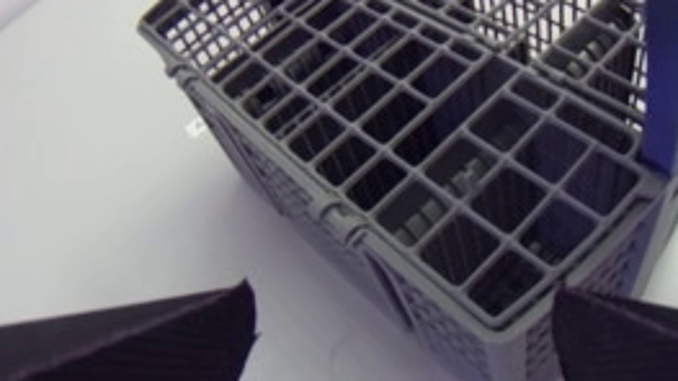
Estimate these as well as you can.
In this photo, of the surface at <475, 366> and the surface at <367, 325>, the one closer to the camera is the surface at <475, 366>.
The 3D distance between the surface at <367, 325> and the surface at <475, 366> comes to 8.9 cm.
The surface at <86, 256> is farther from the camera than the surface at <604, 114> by 19.0 cm.
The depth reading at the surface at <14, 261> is 36.0 cm.
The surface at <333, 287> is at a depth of 28.4 cm.
